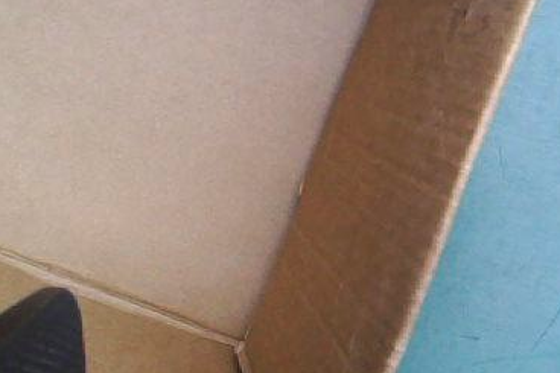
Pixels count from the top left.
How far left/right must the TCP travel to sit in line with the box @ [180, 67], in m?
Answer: 0.058 metres left
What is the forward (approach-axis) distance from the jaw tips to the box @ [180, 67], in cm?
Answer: 15.8 centimetres
